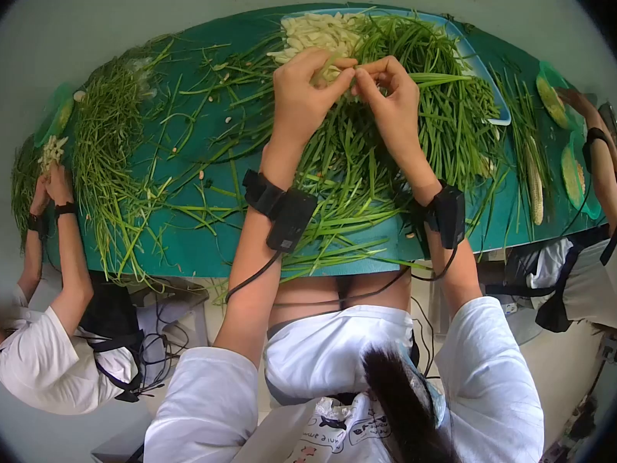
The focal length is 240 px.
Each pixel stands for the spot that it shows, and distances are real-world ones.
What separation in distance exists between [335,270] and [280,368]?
0.240m

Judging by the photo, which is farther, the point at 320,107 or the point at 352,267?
the point at 352,267

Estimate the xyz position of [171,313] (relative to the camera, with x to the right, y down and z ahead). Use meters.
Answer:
(-0.539, 0.330, 0.782)

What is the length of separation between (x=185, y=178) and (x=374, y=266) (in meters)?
0.336

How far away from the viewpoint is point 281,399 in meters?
0.370

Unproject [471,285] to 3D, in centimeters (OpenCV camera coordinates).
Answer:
(23.3, 7.7, 27.1)

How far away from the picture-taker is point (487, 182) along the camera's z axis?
312 millimetres

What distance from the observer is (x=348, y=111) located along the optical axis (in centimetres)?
30.3

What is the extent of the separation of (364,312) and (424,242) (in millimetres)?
202

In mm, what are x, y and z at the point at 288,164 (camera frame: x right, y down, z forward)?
(-21, -73, 252)

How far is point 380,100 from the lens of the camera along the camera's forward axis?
222 millimetres

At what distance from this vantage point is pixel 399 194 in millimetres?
339

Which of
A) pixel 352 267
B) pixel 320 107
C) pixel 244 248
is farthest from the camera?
pixel 352 267

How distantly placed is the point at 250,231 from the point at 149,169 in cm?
26.4

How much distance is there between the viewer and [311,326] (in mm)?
442

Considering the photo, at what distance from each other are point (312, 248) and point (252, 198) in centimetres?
11.8

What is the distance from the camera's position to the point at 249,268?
0.910 ft

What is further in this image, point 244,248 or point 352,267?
point 352,267

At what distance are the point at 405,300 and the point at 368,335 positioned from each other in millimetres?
116

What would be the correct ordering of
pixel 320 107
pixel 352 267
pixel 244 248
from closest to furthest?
pixel 320 107
pixel 244 248
pixel 352 267

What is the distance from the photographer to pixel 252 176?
26.4 centimetres

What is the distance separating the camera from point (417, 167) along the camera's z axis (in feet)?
0.825
